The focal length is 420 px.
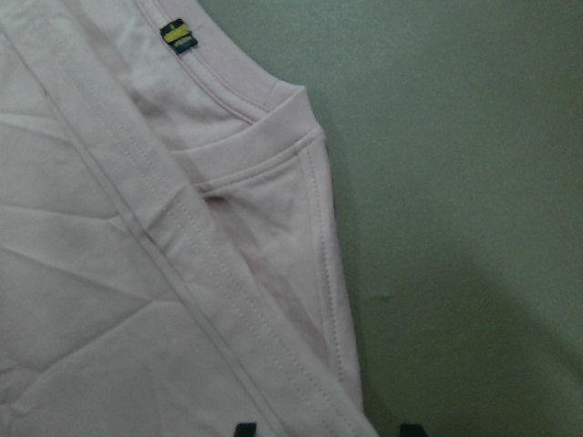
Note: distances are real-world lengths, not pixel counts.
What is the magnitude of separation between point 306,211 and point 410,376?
74mm

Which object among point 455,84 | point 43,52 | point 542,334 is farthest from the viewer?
point 43,52

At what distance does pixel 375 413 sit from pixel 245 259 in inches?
3.01

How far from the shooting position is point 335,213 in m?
0.171

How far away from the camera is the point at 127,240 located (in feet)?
0.590

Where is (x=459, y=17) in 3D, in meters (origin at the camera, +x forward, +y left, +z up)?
(0.177, -0.070, 0.084)

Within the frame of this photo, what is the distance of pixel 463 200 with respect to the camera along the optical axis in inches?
6.48

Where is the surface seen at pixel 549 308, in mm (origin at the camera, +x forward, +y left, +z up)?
(154, -94, -33)

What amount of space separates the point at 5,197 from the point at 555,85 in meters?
0.241

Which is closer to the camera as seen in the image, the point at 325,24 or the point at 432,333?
the point at 432,333

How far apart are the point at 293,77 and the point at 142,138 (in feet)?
0.234

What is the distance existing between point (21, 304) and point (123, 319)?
48mm

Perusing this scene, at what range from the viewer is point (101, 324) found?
176 millimetres

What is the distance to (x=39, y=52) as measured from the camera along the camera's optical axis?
0.665ft

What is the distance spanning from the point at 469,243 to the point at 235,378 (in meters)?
0.104

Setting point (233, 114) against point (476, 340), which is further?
point (233, 114)

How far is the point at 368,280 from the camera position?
0.541ft

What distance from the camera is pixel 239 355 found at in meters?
0.164

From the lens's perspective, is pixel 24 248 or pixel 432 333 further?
pixel 24 248

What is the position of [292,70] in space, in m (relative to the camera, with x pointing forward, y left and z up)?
(0.183, 0.000, 0.064)

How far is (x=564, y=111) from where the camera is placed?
0.540 ft

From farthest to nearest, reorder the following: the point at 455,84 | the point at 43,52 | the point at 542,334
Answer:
the point at 43,52 > the point at 455,84 > the point at 542,334

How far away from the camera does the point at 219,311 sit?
0.550ft
